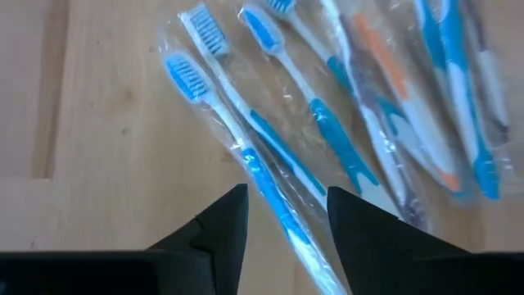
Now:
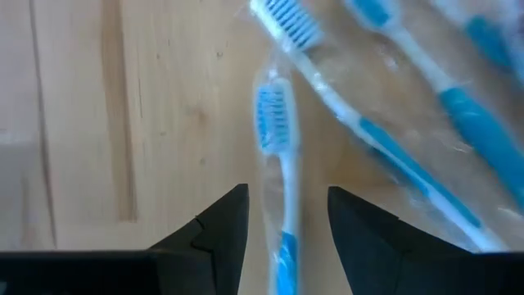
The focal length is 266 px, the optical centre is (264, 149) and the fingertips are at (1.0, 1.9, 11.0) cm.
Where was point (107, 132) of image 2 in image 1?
[38, 93]
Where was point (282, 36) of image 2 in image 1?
[201, 43]
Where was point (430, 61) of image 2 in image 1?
[303, 78]
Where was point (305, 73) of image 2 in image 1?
[215, 72]
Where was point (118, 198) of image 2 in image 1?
[36, 157]
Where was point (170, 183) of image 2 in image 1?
[91, 147]
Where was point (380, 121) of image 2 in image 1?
[264, 115]
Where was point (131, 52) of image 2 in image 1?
[74, 33]
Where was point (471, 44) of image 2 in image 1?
[331, 74]
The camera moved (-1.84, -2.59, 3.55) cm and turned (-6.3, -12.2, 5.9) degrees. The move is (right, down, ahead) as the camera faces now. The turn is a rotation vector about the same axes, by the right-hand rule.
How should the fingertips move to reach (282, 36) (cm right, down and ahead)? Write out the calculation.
Match in image 1: (201, 43)
Lens distortion: small
With the camera's turn undone = (201, 43) rotated by (6.3, 12.2, -5.9) degrees = (245, 16)
Shift in x = 245 - 282 = -37 px
Pixels from centre = 245 - 264 = -19 px
Depth = (focal length * move right - pixels from centre * move ahead) / shift = (266 * (-1.84) - (-19) * 3.55) / (-37) = (-489.44 - (-67.45)) / (-37) = -421.99 / (-37) = 11.4 cm
Right of the camera = (x - centre x) * depth / focal length = (282 - 264) * 11.4 / 266 = 0.8 cm
Down from the camera = (y - centre y) * depth / focal length = (36 - 149) * 11.4 / 266 = -4.8 cm
From the fingertips = (right, down, depth) - fingertips = (0.8, -4.8, 11.4) - (1.0, 1.9, 11.0) = (-0.2, -6.7, 0.4) cm
Would closing now pinch that exact spot? no
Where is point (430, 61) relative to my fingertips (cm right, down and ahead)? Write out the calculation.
Match in image 1: (303, 78)
Lens distortion: small
With the camera's turn undone = (303, 78) rotated by (6.3, 12.2, -5.9) degrees = (356, 33)
Shift in x = 356 - 430 = -74 px
Pixels from centre = 356 - 264 = 92 px
Depth = (focal length * move right - pixels from centre * move ahead) / shift = (266 * (-1.84) - 92 * 3.55) / (-74) = (-489.44 - 326.6) / (-74) = -816.04 / (-74) = 11.0 cm
Right of the camera = (x - centre x) * depth / focal length = (430 - 264) * 11.0 / 266 = 6.9 cm
Down from the camera = (y - centre y) * depth / focal length = (61 - 149) * 11.0 / 266 = -3.6 cm
From the fingertips = (right, down, depth) - fingertips = (6.9, -3.6, 11.0) - (1.0, 1.9, 11.0) = (5.9, -5.5, 0.0) cm
Would closing now pinch that exact spot? no
